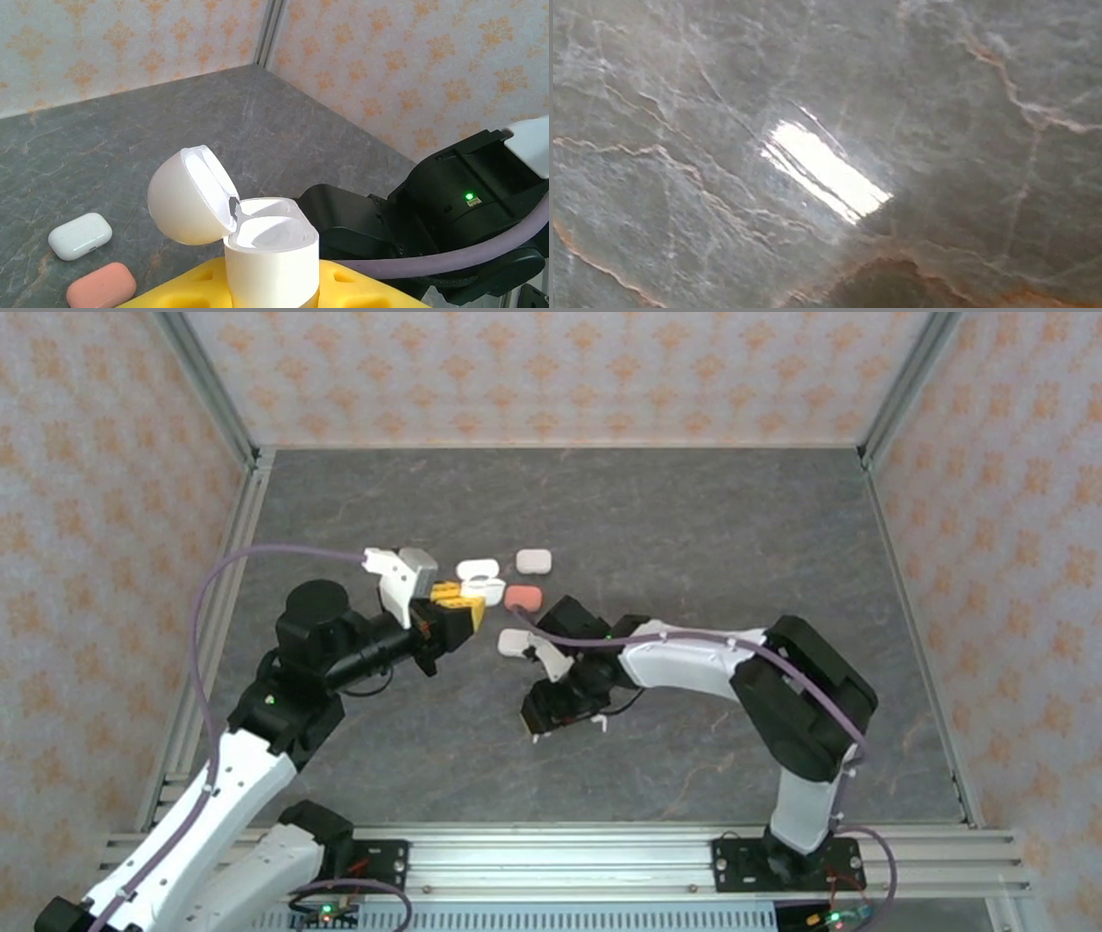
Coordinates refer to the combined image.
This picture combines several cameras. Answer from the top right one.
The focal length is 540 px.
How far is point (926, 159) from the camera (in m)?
0.086
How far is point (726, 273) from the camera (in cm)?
11.2
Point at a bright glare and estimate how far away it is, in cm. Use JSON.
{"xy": [827, 169], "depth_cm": 9.5}
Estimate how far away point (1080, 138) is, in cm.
7.5
